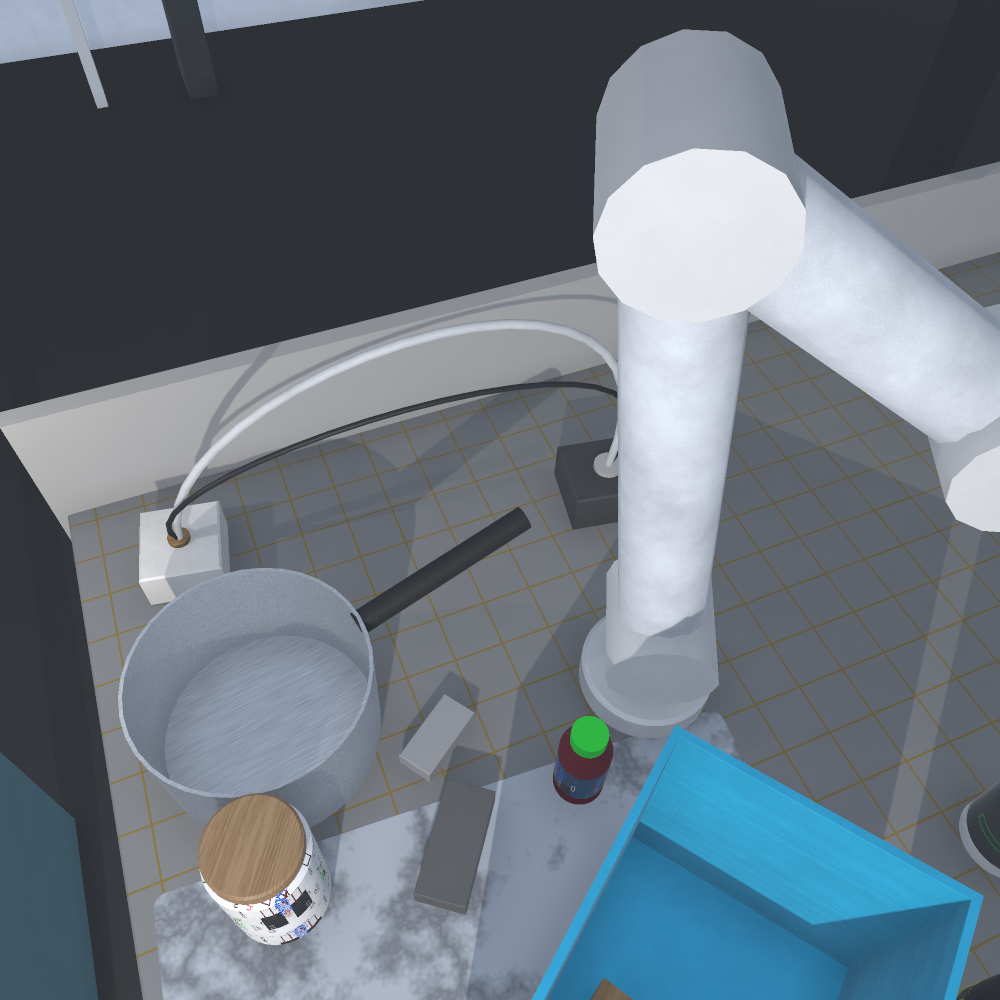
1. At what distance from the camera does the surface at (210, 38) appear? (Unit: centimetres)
310.7 cm.
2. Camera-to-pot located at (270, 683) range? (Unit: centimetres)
83.3 cm.
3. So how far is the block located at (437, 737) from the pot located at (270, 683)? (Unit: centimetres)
16.8 cm.
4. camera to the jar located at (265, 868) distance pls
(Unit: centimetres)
61.1 cm.
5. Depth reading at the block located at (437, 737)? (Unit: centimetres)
79.0 cm.
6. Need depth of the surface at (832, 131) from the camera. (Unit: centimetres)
285.1 cm.
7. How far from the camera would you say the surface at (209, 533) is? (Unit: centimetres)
88.2 cm.
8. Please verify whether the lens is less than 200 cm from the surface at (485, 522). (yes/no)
Yes.
